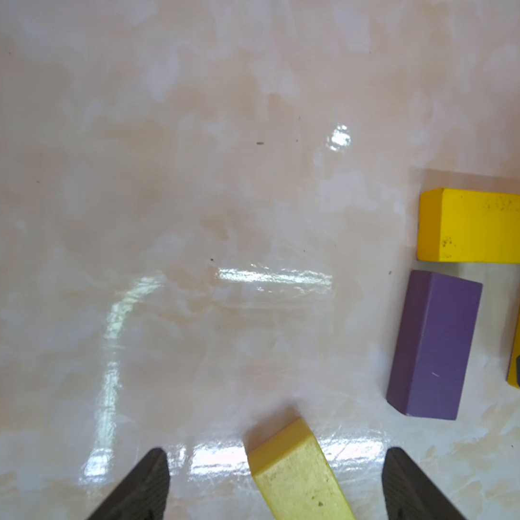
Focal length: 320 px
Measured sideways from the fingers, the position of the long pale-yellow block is 1.1cm right.
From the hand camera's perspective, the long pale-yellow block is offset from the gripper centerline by 4.4cm down.
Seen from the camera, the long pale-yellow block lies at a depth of 13.1cm.
